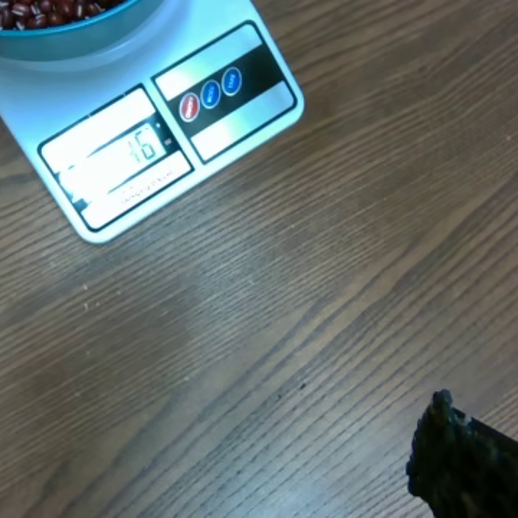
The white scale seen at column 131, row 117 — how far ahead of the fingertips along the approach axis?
194 mm.

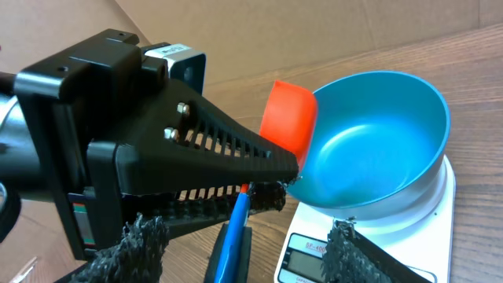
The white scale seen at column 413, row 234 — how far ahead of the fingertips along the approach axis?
101 mm.

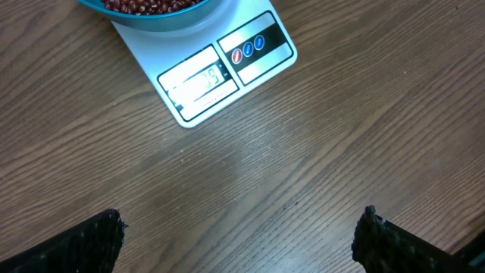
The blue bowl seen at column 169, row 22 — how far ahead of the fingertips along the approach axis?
147 mm.

